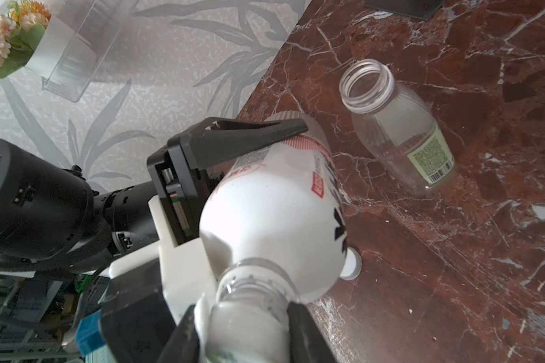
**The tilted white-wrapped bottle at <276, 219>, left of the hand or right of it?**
Right.

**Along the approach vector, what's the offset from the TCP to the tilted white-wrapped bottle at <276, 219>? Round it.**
3 cm.

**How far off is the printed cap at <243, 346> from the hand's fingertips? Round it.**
2 cm.

